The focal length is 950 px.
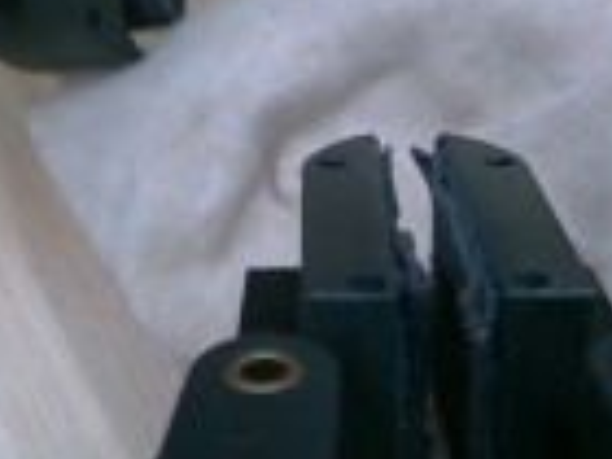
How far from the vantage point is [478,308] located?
0.069 m

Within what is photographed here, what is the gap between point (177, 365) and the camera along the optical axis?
0.146 metres

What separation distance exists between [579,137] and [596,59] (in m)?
0.015

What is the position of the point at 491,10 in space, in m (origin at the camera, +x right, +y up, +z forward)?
(0.029, 0.034, 0.147)

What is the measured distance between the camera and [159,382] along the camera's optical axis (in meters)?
0.146

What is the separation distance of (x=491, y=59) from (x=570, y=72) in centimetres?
1.2

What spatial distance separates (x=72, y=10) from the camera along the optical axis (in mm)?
140

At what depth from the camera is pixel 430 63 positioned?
0.146 metres

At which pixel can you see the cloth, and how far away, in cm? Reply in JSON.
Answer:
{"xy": [430, 41], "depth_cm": 14.7}

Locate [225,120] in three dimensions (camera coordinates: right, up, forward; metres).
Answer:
(-0.012, 0.016, 0.140)

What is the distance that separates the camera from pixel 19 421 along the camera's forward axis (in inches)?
5.81

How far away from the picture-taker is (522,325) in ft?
0.218

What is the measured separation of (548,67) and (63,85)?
84 mm

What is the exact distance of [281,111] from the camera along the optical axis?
5.59 inches
